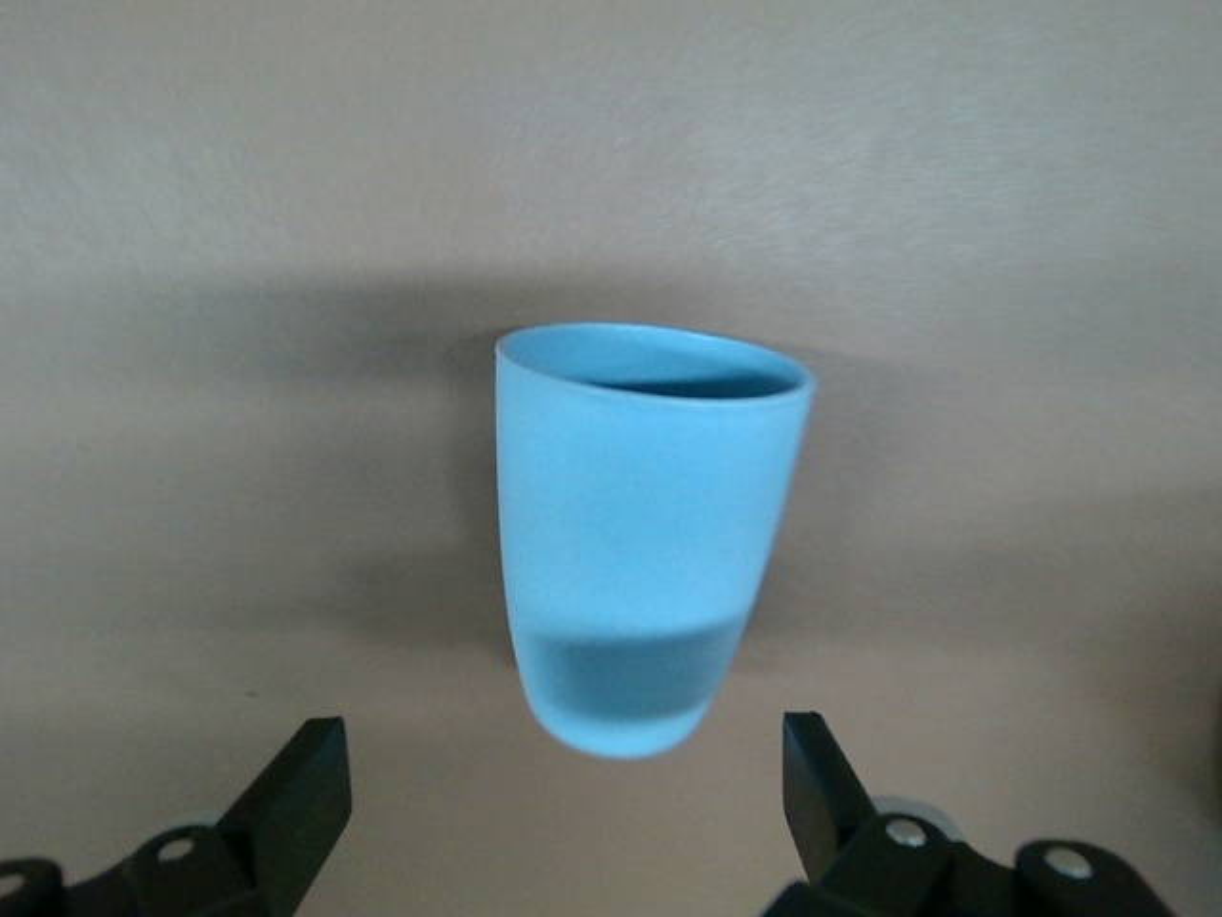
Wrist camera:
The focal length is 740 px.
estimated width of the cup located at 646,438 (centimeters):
8
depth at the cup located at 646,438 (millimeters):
170
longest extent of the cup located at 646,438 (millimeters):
124
